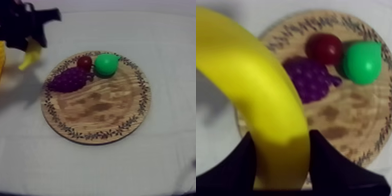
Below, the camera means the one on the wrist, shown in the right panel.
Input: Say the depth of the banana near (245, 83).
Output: 9.5 cm
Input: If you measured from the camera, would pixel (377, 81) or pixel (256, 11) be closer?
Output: Pixel (256, 11)
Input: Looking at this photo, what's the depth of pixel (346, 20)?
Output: 33.9 cm
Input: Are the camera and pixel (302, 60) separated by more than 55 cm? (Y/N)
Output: N
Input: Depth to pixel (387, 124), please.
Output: 40.7 cm
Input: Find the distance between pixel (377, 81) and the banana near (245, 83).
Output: 35.3 cm
